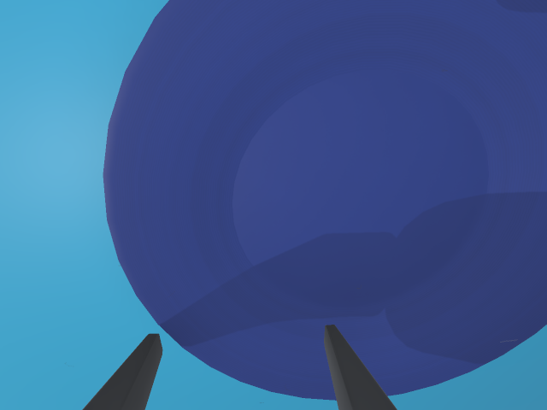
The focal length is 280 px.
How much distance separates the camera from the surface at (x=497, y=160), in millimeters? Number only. 112
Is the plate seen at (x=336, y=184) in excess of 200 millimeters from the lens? no
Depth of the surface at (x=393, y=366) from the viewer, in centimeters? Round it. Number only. 14
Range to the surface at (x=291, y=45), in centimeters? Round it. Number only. 9
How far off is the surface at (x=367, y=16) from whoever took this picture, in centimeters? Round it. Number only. 9
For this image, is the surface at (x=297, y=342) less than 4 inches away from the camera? no
